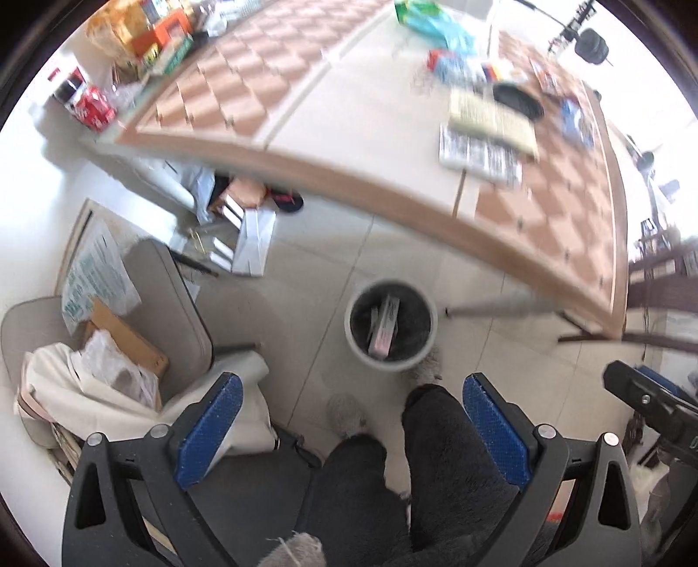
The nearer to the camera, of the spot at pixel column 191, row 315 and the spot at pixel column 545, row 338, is the spot at pixel column 191, row 315.
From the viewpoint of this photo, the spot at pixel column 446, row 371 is 902 mm away.
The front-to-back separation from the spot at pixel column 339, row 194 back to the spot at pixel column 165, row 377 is 231 mm.
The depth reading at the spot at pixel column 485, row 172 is 234 mm.
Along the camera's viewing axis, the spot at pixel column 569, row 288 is 226 mm out.
